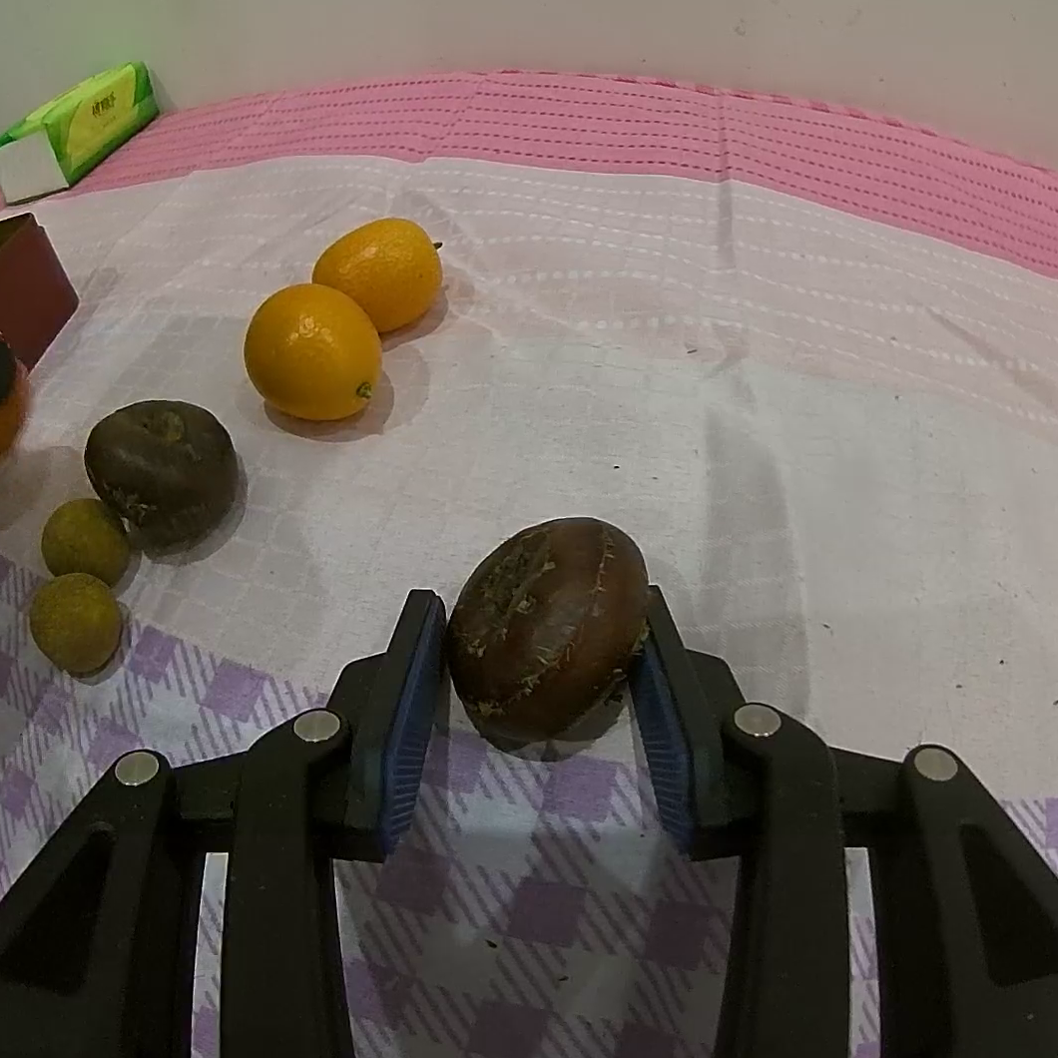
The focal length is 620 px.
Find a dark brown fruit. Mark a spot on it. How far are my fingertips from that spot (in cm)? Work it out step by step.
Where the fingertips would meet: at (535, 619), depth ≈ 12.9 cm
Dark brown fruit: at (550, 625), depth ≈ 9.5 cm
Forward = object depth - fingertip depth = 9.5 - 12.9 = -3.4 cm
Right of the fingertips ≈ 0.2 cm
Down from the fingertips ≈ -0.9 cm
Straight-line distance = sqrt(forward^2 + right^2 + down^2) = sqrt((-3.4)^2 + 0.2^2 + (-0.9)^2) = 3.5 cm
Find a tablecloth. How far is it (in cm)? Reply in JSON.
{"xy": [884, 423], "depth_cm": 15.6}
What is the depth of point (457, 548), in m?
0.138
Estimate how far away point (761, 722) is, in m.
0.075
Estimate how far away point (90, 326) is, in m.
0.208
